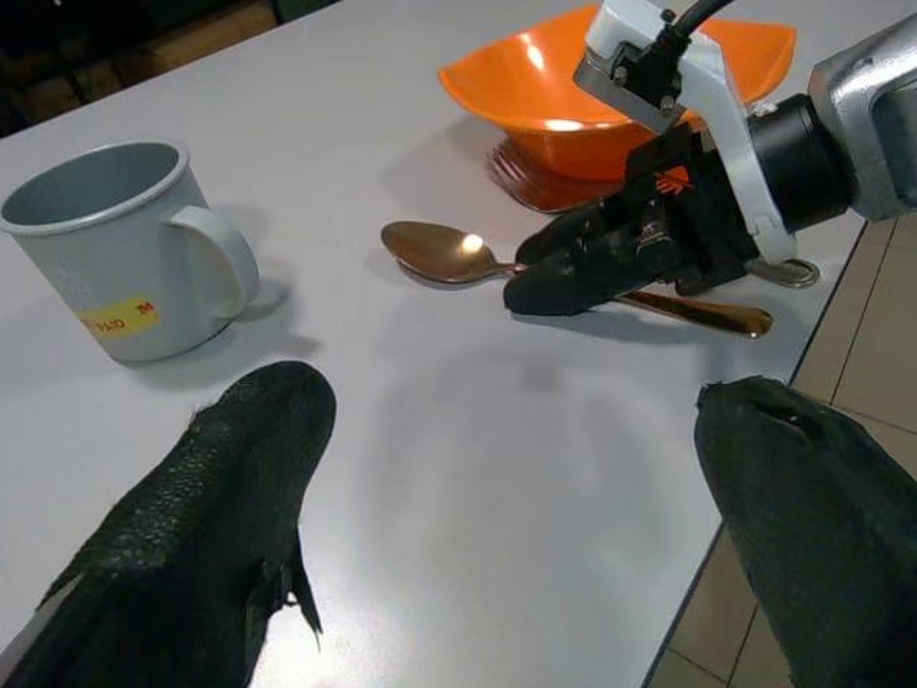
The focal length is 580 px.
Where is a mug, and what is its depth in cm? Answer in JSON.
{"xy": [108, 245], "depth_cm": 21.5}
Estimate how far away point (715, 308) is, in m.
0.261
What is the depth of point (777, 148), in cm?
18.8
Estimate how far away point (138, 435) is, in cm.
24.3
